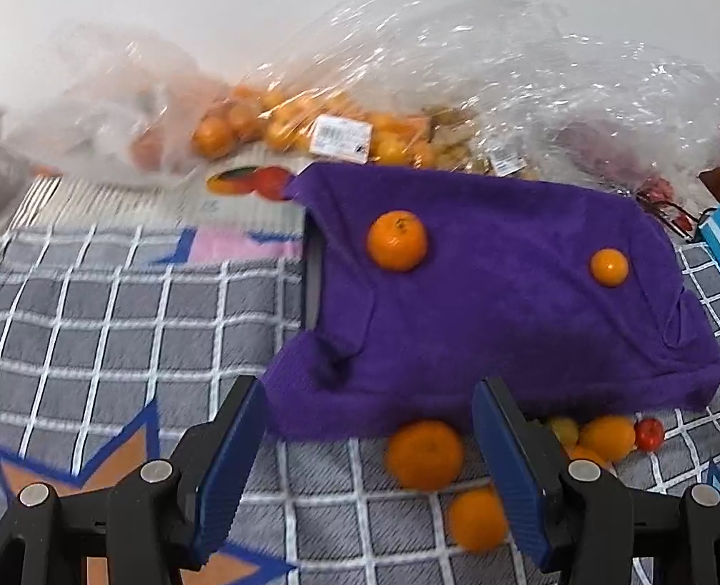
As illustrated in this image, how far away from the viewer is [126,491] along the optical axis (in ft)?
0.22

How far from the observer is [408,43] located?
355mm

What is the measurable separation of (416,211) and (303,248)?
11.6 centimetres

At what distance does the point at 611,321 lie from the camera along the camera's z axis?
0.31 m

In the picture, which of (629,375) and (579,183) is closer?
(629,375)

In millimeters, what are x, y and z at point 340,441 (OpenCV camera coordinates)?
(-11, 85, 242)

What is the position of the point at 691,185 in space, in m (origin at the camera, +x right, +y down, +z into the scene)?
(0.497, -0.155, 0.507)

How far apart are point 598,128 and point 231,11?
14.85 inches

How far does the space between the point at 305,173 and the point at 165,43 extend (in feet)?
0.54

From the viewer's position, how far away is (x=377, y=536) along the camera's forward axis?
0.21 m

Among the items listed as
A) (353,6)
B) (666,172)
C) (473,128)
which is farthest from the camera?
(666,172)

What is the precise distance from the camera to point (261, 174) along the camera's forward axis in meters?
0.38

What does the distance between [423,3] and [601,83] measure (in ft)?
0.57

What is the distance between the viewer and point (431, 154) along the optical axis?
0.40 metres

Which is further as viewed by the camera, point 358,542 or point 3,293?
point 3,293

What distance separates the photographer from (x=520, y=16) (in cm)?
35.2

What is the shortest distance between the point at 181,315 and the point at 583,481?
0.26 meters

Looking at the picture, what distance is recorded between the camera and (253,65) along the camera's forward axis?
40.8 centimetres

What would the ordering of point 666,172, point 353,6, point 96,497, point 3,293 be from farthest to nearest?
1. point 666,172
2. point 353,6
3. point 3,293
4. point 96,497

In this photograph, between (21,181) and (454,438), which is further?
(21,181)

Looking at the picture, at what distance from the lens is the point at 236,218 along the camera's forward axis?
1.120 ft

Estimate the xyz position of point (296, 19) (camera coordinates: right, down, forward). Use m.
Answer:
(-0.066, -0.274, 0.379)

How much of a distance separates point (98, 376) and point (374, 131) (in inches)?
12.06
